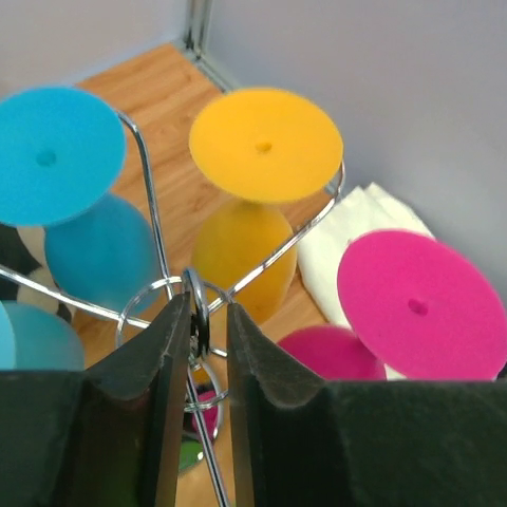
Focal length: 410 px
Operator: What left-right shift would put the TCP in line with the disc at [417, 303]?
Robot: Right 9 cm
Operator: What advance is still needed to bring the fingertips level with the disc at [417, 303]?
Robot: 2 cm
